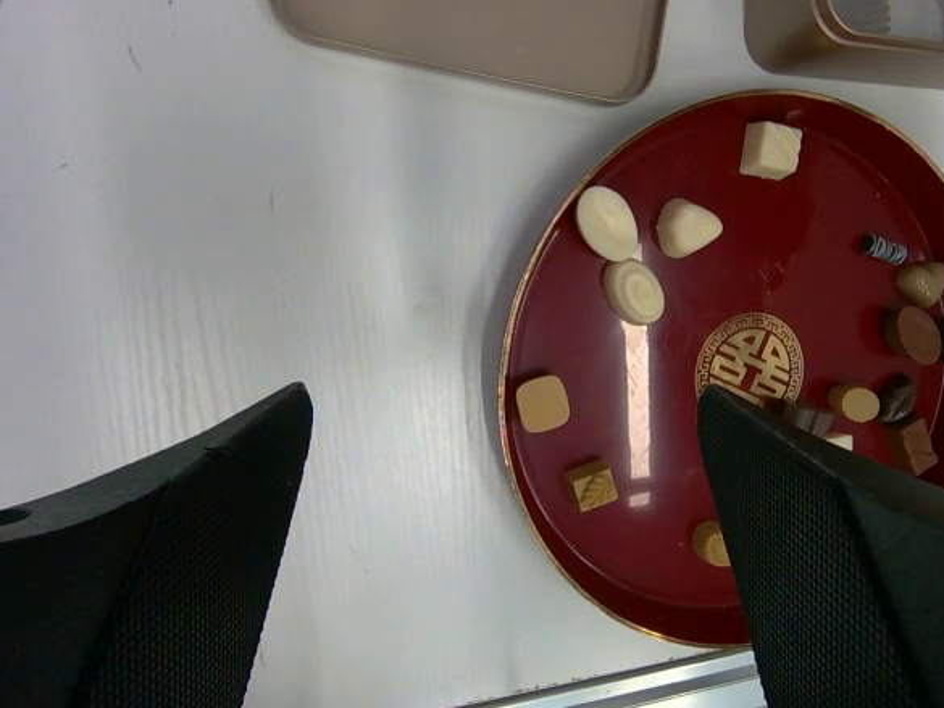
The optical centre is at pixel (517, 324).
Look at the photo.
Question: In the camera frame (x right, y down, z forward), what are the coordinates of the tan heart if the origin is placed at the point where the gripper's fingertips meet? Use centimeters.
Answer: (23.8, -4.3, 21.7)

